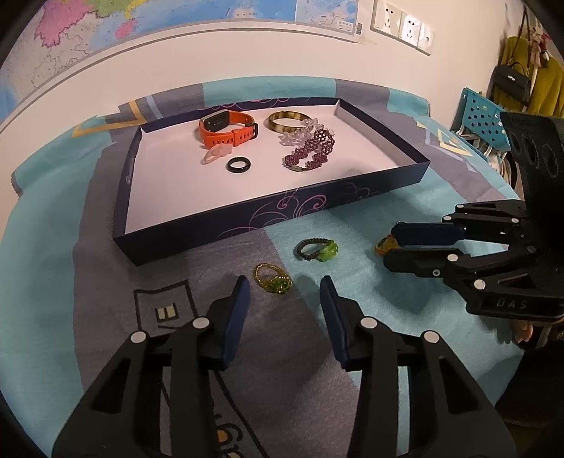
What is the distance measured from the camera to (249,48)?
0.856ft

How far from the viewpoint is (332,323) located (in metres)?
0.09

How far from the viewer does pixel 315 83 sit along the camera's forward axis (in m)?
0.34

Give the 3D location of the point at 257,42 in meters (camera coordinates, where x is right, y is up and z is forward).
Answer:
(-0.043, 0.304, 0.258)

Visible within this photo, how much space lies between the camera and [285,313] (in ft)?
0.39

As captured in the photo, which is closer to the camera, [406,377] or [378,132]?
[406,377]

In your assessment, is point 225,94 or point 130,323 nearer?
point 130,323

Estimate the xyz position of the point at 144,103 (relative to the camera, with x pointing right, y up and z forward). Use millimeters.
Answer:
(-213, 191, 241)

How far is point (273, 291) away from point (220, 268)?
0.04m

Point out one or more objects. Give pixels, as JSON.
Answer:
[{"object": "amber ring", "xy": [384, 244]}, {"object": "orange watch", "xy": [225, 130]}, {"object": "purple bead bracelet", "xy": [310, 151]}, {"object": "bangle", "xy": [287, 119]}, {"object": "map", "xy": [140, 21]}, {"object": "green ring", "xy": [317, 249]}]

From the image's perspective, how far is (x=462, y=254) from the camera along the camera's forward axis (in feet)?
0.32

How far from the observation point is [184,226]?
4.75 inches

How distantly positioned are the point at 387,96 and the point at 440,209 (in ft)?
1.24

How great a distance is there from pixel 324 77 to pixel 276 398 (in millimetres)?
468

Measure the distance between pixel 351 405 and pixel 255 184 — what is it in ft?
0.59

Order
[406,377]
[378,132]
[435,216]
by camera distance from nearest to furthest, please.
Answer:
1. [406,377]
2. [435,216]
3. [378,132]

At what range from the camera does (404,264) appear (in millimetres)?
127

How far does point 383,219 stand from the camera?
0.567 feet
